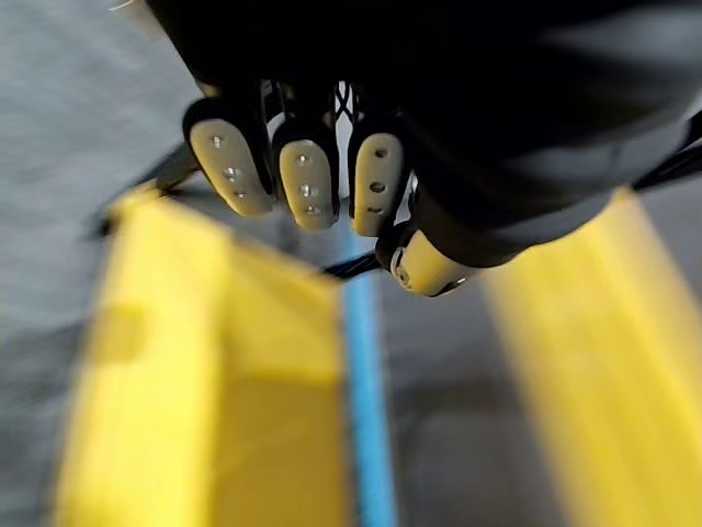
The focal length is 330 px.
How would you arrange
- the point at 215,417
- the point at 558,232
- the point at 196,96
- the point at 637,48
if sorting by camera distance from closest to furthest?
1. the point at 637,48
2. the point at 558,232
3. the point at 215,417
4. the point at 196,96

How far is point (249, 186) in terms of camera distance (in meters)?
0.10

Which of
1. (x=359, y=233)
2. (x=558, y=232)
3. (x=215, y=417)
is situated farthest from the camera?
(x=215, y=417)

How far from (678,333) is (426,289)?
0.31 meters

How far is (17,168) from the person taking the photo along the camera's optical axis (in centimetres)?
49.0

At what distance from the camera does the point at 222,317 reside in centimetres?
47.5

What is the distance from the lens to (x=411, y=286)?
0.392 ft

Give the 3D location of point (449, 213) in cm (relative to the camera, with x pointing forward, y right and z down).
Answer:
(6.8, 1.8, -1.2)

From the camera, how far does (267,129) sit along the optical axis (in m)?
0.10

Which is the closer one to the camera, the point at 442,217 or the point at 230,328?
the point at 442,217

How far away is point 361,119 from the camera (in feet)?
0.28

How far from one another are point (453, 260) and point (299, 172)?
52mm

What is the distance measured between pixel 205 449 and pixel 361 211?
41.4 centimetres

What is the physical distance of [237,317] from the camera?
0.49 metres

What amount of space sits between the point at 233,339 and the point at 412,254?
44.0cm

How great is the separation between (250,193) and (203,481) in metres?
0.41

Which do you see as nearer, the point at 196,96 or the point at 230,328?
the point at 230,328

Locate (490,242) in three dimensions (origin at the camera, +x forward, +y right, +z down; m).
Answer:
(0.068, 0.027, -0.006)

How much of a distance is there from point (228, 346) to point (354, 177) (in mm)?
434

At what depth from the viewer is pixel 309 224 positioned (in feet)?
0.38

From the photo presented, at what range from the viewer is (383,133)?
0.270 feet

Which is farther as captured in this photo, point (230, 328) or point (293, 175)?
point (230, 328)

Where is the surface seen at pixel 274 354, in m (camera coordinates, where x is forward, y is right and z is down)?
(0.526, -0.137, 0.131)
